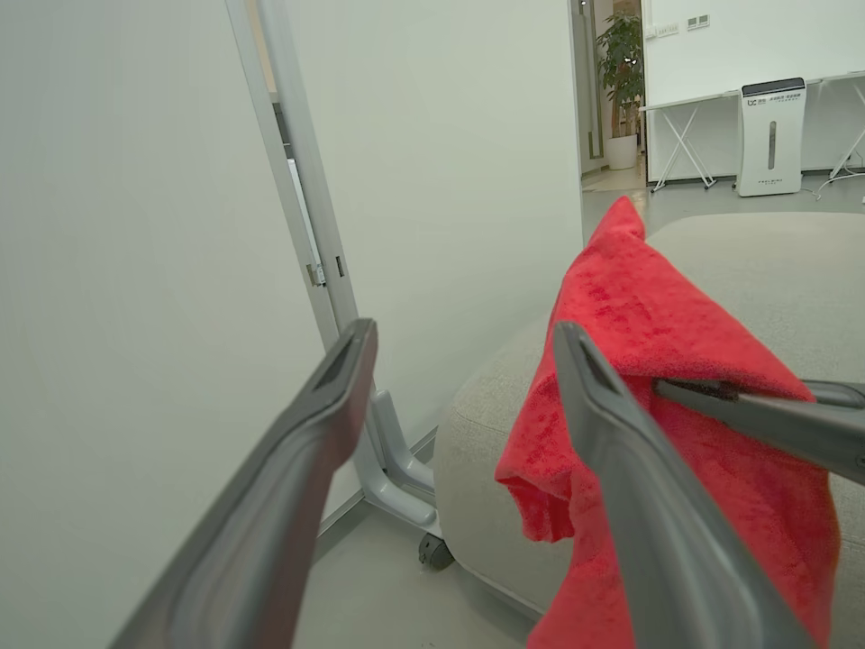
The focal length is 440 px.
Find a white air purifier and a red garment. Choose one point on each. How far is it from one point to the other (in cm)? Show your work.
White air purifier: pixel (772, 100), depth ≈ 243.3 cm
Red garment: pixel (664, 334), depth ≈ 15.4 cm
Difference across the image ≈ 212.3 cm
Depth difference = 243.3 − 15.4 = 227.9 cm
Total distance = √(difference across the image² + depth difference²) = √(212.3² + 227.9²) = 311.5 cm
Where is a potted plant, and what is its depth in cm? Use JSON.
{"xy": [628, 41], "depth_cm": 382.5}
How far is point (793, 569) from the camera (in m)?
0.135
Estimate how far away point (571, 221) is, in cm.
130.3
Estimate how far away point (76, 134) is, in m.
0.431
